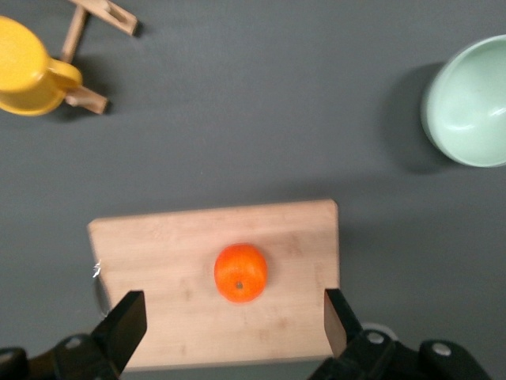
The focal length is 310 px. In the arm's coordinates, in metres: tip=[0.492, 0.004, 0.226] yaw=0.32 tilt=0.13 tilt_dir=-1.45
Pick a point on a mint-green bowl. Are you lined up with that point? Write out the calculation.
Mint-green bowl: at (464, 99)
Spot straight below the gripper: (252, 200)
Gap right in the picture ≈ 0.260 m
Gap up in the picture ≈ 0.127 m
Picture right, in the arm's axes = (cos(yaw), sin(yaw)) = (cos(0.32), sin(0.32)) = (0.949, 0.315)
Picture up, in the arm's axes = (-sin(yaw), cos(yaw)) = (-0.315, 0.949)
Move = gap right * picture right + gap up * picture up = 0.260 * (0.949, 0.315) + 0.127 * (-0.315, 0.949) = (0.207, 0.202) m
Goal = tip + move = (0.492, 0.004) + (0.207, 0.202) = (0.699, 0.206) m
Length of the move = sqrt(0.207^2 + 0.202^2) = 0.289 m
Lined up (within 0.02 m)? 0.289 >= 0.02, so no
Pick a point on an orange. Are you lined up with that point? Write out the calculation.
Orange: at (239, 265)
Spot straight below the gripper: (252, 200)
Gap right in the picture ≈ -0.013 m
Gap up in the picture ≈ -0.065 m
Picture right, in the arm's axes = (cos(yaw), sin(yaw)) = (cos(0.32), sin(0.32)) = (0.949, 0.315)
Picture up, in the arm's axes = (-sin(yaw), cos(yaw)) = (-0.315, 0.949)
Move = gap right * picture right + gap up * picture up = -0.013 * (0.949, 0.315) + (-0.065) * (-0.315, 0.949) = (0.008, -0.066) m
Goal = tip + move = (0.492, 0.004) + (0.008, -0.066) = (0.500, -0.062) m
Length of the move = sqrt(0.008^2 + (-0.066)^2) = 0.066 m
Lined up (within 0.02 m)? 0.066 >= 0.02, so no
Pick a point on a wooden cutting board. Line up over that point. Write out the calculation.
Wooden cutting board: at (162, 255)
Spot straight below the gripper: (252, 200)
Gap right in the picture ≈ -0.125 m
Gap up in the picture ≈ -0.075 m
Picture right, in the arm's axes = (cos(yaw), sin(yaw)) = (cos(0.32), sin(0.32)) = (0.949, 0.315)
Picture up, in the arm's axes = (-sin(yaw), cos(yaw)) = (-0.315, 0.949)
Move = gap right * picture right + gap up * picture up = -0.125 * (0.949, 0.315) + (-0.075) * (-0.315, 0.949) = (-0.095, -0.111) m
Goal = tip + move = (0.492, 0.004) + (-0.095, -0.111) = (0.397, -0.107) m
Length of the move = sqrt((-0.095)^2 + (-0.111)^2) = 0.146 m
Lined up already (within 0.02 m)? 0.146 >= 0.02, so no
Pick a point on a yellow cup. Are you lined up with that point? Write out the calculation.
Yellow cup: at (35, 81)
Spot straight below the gripper: (252, 200)
Gap right in the picture ≈ -0.197 m
Gap up in the picture ≈ 0.142 m
Picture right, in the arm's axes = (cos(yaw), sin(yaw)) = (cos(0.32), sin(0.32)) = (0.949, 0.315)
Picture up, in the arm's axes = (-sin(yaw), cos(yaw)) = (-0.315, 0.949)
Move = gap right * picture right + gap up * picture up = -0.197 * (0.949, 0.315) + 0.142 * (-0.315, 0.949) = (-0.232, 0.073) m
Goal = tip + move = (0.492, 0.004) + (-0.232, 0.073) = (0.260, 0.077) m
Length of the move = sqrt((-0.232)^2 + 0.073^2) = 0.243 m
Lined up (within 0.02 m)? 0.243 >= 0.02, so no
